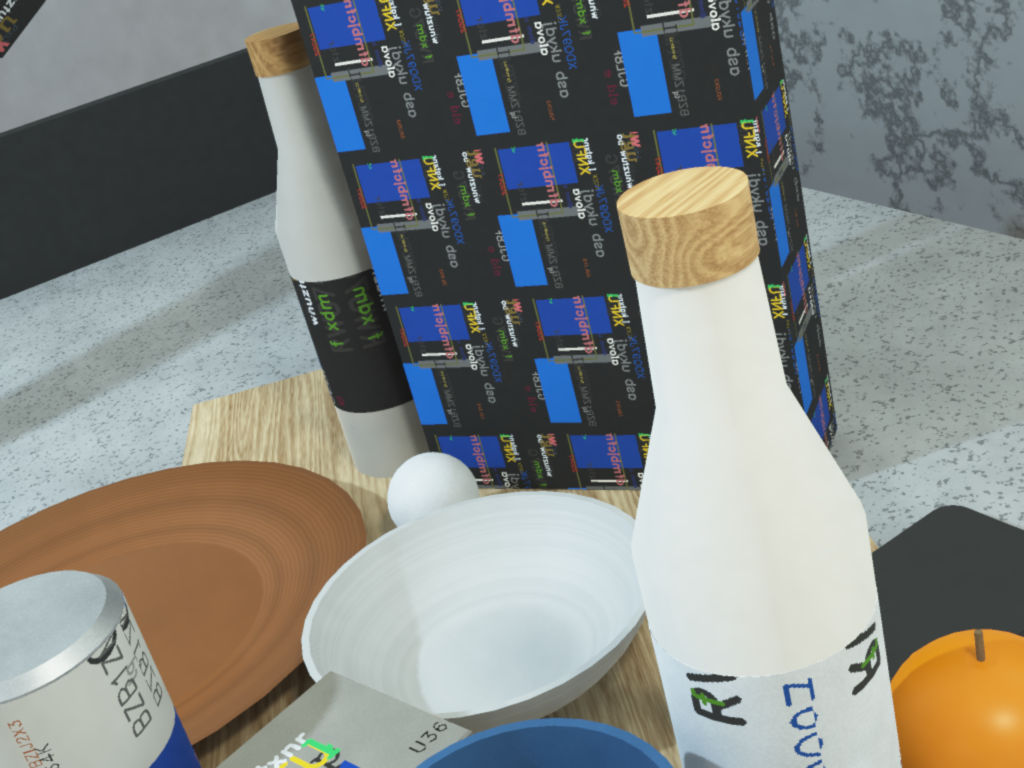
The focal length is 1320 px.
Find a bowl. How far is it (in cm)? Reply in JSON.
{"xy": [484, 608], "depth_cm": 56.8}
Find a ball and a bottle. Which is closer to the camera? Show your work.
Ball: at (429, 486), depth ≈ 60.5 cm
Bottle: at (744, 508), depth ≈ 31.1 cm
Comparison: 31.1 < 60.5
Closer: bottle
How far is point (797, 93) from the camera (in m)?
1.01
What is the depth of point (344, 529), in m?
0.63
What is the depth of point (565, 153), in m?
0.55
